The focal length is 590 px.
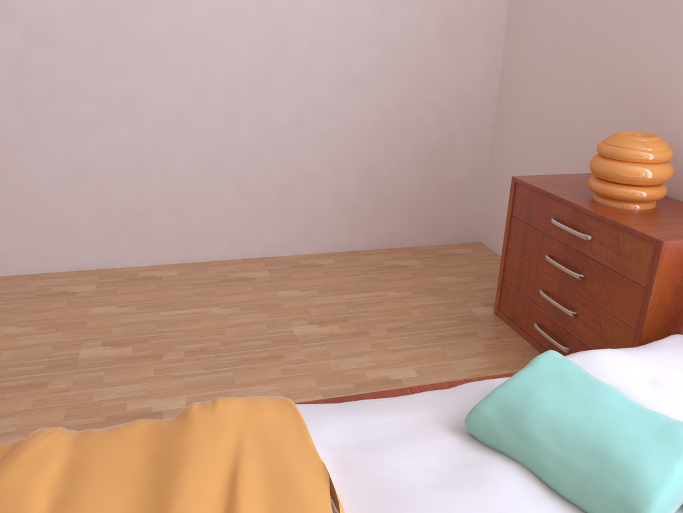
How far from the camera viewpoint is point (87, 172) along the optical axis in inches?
110

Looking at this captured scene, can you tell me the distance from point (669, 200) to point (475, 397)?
1204mm

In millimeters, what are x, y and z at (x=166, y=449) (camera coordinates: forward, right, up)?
(1224, -362, -400)

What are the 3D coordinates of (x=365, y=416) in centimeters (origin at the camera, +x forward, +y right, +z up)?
(138, 6, -37)

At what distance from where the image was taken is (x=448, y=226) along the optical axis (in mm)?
3440

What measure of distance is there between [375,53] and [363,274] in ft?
3.64

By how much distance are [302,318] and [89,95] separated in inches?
55.3

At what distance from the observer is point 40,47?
256cm

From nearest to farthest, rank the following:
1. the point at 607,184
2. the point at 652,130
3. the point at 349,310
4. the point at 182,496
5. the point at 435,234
the point at 182,496, the point at 607,184, the point at 652,130, the point at 349,310, the point at 435,234

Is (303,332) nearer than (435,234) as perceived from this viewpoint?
Yes

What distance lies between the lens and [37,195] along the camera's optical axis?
9.09 ft

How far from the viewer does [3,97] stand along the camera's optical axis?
8.50 feet

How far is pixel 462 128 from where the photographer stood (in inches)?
128

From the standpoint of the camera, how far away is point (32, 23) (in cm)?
253

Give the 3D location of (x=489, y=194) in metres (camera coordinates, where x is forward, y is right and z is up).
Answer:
(3.39, 0.85, 0.35)

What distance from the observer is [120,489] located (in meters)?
1.13

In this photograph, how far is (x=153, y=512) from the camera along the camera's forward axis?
1.07 meters

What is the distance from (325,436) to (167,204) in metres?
1.96

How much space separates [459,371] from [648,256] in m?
0.76

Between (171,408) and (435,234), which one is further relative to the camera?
(435,234)

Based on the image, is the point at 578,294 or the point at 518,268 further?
the point at 518,268

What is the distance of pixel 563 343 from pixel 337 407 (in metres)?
1.11

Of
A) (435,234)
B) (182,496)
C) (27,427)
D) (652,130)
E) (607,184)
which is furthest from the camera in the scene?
(435,234)
